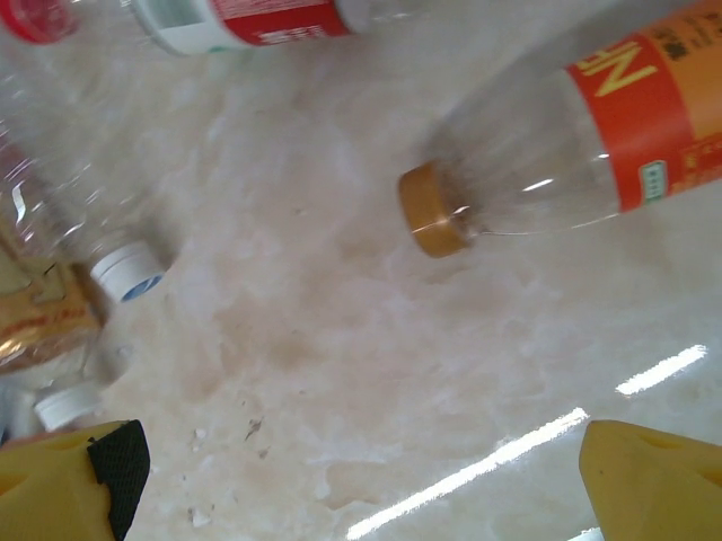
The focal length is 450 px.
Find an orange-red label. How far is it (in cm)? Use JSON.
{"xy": [650, 89], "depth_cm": 13.2}
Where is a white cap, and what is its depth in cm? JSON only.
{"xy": [129, 271], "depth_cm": 23.2}
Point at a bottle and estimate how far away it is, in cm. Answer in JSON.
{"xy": [615, 132], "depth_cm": 13.7}
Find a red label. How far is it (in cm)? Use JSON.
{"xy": [260, 21], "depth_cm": 18.5}
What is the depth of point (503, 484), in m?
0.217
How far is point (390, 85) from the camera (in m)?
0.214
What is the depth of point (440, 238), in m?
0.176
